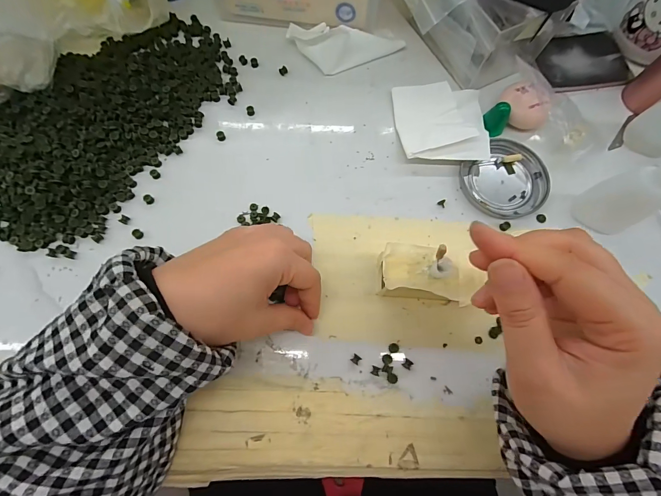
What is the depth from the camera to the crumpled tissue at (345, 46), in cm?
34.8
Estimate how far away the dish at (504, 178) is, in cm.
31.1
